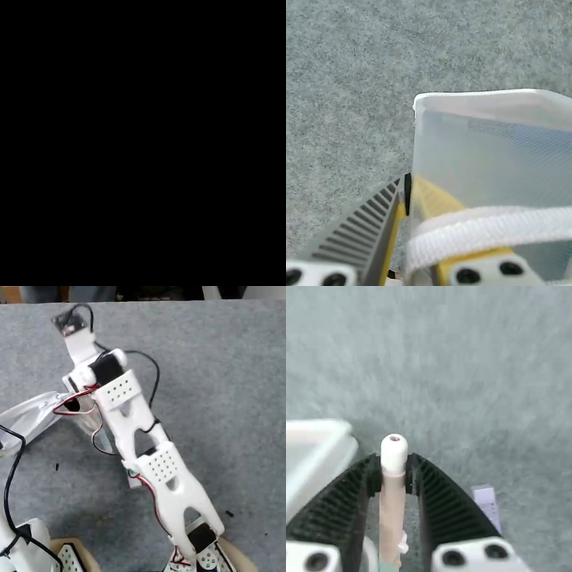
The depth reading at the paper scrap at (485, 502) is 20.1cm.
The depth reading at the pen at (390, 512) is 14.1cm.
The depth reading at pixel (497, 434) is 21.0cm.
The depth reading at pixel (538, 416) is 20.9cm.
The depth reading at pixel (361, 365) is 19.9cm.
